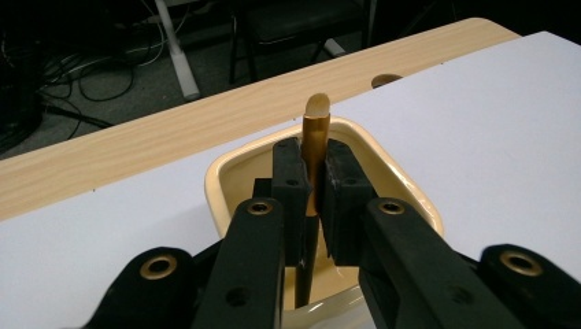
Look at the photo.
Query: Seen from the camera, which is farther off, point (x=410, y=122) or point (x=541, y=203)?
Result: Point (x=410, y=122).
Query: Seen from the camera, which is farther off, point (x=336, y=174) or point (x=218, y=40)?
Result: Point (x=218, y=40).
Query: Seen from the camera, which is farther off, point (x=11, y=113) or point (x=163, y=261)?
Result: Point (x=11, y=113).
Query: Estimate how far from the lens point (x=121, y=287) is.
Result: 5.5 centimeters.
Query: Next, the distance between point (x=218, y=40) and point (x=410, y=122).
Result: 159.3 centimeters.
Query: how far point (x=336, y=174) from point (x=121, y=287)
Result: 5.8 centimeters.
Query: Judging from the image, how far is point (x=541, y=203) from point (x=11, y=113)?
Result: 163.7 centimeters.
